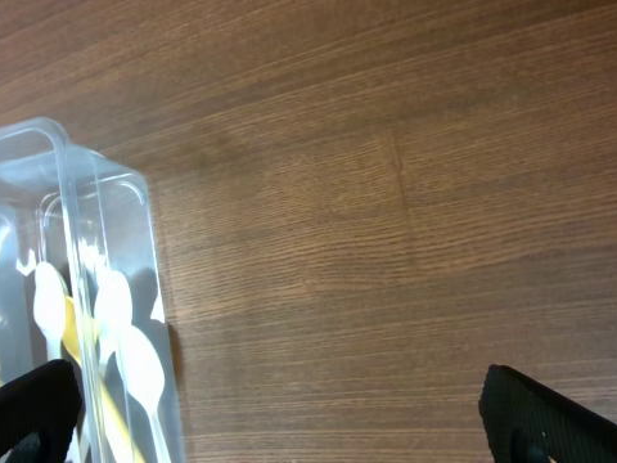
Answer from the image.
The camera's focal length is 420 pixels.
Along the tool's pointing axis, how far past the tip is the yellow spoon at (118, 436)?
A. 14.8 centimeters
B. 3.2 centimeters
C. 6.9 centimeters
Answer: A
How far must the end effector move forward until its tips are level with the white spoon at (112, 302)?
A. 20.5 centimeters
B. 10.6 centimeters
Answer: A
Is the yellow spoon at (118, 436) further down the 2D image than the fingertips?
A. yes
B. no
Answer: A
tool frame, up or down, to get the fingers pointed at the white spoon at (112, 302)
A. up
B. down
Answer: B
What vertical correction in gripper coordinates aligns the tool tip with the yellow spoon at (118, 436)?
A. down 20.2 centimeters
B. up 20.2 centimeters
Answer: A
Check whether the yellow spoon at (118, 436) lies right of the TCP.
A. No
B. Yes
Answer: A
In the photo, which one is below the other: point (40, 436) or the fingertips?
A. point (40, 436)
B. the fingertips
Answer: A
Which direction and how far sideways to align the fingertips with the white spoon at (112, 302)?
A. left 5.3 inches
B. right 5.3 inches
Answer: A
